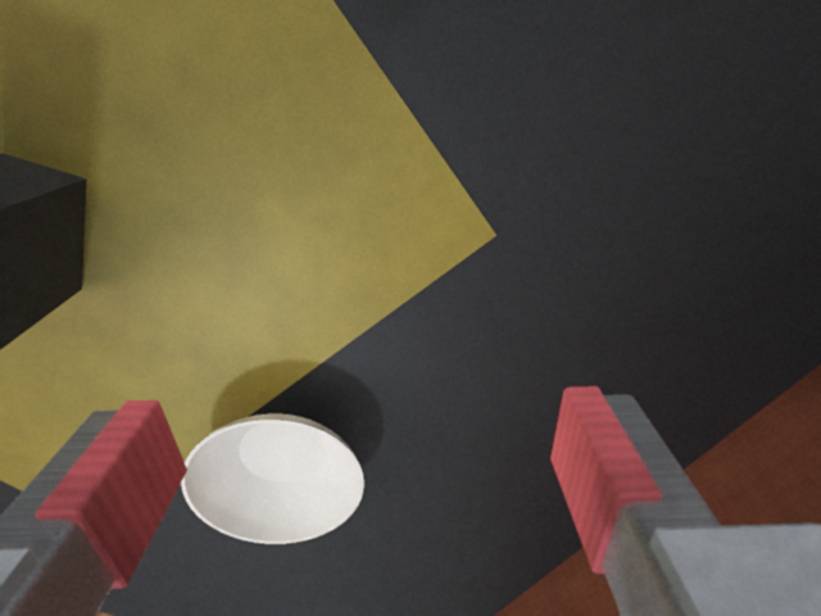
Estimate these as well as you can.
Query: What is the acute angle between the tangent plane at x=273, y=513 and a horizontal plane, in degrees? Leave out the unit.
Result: 48
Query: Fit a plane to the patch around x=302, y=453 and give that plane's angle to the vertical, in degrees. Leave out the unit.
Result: 90
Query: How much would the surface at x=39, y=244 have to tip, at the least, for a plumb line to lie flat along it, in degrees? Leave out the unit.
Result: 0
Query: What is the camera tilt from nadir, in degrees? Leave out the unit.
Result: 28
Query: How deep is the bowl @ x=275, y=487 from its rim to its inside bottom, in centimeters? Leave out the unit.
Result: 2.6
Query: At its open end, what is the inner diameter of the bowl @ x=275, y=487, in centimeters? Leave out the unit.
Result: 9.7
